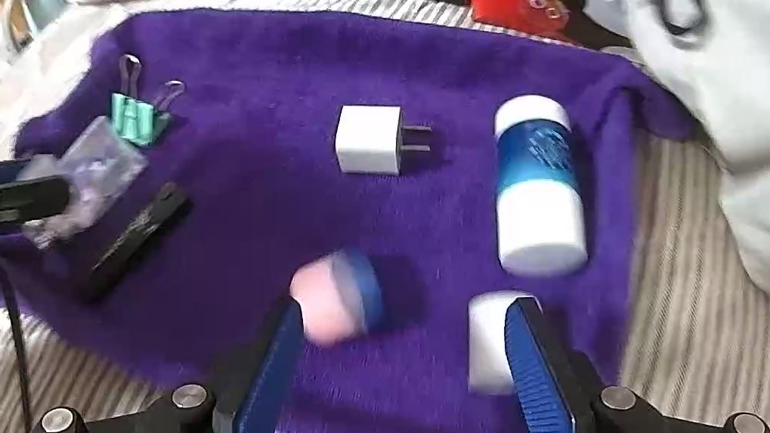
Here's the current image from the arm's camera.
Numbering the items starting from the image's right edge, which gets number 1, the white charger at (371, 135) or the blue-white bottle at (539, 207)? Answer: the blue-white bottle
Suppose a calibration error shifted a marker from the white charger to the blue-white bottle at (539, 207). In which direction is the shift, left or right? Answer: right
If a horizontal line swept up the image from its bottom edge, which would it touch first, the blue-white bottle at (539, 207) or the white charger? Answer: the blue-white bottle
